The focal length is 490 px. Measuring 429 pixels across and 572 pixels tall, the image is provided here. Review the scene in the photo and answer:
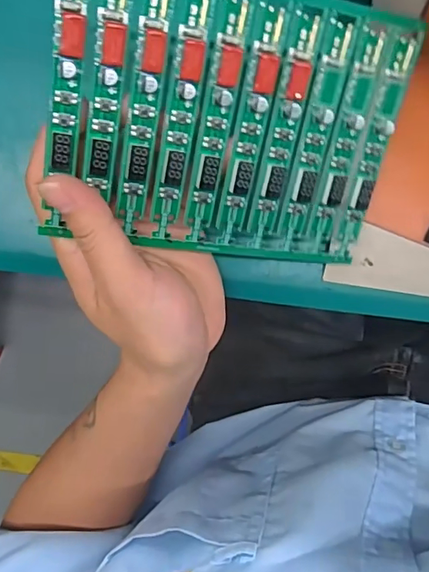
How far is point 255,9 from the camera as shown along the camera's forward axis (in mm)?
209

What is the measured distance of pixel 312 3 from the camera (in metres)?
0.215

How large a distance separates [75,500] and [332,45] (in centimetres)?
30.6

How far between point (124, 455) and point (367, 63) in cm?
25.2

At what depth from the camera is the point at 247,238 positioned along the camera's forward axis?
255 millimetres

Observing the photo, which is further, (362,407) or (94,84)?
(362,407)

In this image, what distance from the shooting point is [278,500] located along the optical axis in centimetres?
30.4

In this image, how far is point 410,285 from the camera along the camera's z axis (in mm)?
298

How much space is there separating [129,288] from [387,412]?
0.270 metres

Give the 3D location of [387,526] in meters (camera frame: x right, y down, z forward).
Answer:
(0.108, 0.151, 0.322)

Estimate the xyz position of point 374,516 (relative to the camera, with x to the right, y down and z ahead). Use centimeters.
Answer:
(10.1, 14.6, 32.4)

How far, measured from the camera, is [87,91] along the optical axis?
0.678 ft

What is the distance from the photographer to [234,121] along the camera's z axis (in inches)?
8.96

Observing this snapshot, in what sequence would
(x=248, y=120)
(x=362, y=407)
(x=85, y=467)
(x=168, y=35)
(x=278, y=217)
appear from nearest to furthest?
(x=168, y=35) < (x=248, y=120) < (x=278, y=217) < (x=85, y=467) < (x=362, y=407)

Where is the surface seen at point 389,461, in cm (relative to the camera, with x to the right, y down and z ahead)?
(12.2, 12.2, 35.7)

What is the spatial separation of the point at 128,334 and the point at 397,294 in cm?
16.6

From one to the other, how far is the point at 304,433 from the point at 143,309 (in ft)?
0.710

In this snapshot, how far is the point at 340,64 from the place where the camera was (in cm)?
22.8

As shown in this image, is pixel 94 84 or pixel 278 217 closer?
pixel 94 84

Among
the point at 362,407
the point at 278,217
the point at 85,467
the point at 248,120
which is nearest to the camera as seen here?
the point at 248,120

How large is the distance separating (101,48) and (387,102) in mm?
138

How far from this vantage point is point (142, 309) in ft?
0.729

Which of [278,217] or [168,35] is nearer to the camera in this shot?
[168,35]
